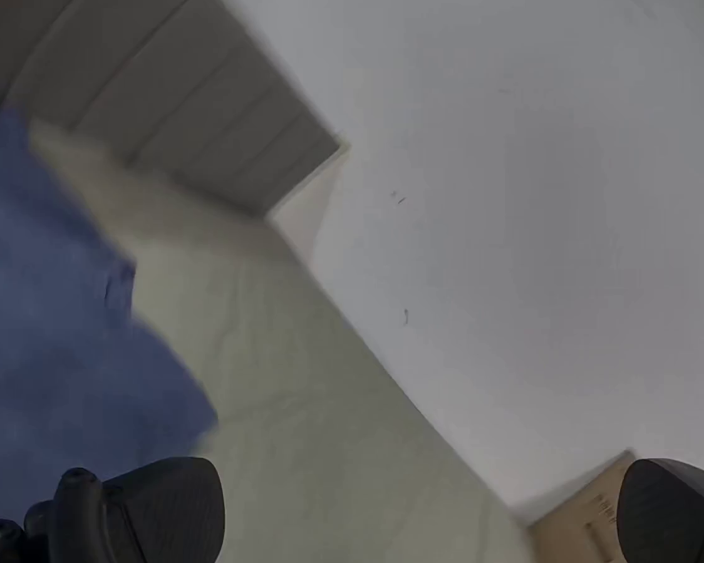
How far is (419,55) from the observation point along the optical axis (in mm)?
1177

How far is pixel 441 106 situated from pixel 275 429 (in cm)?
114.8

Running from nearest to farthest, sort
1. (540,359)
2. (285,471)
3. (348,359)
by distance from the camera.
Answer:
1. (285,471)
2. (348,359)
3. (540,359)

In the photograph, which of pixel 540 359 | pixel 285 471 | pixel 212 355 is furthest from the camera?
pixel 540 359

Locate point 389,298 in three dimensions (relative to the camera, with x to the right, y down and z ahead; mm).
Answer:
(124, 57, 1186)

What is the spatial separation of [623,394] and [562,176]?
0.801 metres

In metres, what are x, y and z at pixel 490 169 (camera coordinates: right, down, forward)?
(0.455, -0.384, 1.096)

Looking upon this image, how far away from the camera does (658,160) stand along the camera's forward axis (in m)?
0.906

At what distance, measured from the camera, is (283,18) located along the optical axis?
1.363m

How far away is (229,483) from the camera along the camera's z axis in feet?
1.172

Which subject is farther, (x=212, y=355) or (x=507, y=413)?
(x=507, y=413)

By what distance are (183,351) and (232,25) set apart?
55.4 centimetres

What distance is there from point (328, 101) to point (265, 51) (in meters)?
0.680

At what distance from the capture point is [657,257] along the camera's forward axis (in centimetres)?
91.0

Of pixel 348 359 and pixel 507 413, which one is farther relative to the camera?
pixel 507 413

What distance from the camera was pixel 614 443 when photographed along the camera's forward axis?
936 millimetres

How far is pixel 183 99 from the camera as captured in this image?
0.595 metres

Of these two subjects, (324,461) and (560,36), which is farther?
(560,36)

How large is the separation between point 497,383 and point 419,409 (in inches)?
10.93

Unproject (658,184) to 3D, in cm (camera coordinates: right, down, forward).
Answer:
(106.8, -36.6, 90.8)

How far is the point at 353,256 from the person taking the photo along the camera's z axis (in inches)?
48.29

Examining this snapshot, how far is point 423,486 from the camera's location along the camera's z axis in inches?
26.86

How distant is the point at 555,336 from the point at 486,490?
21.74 inches
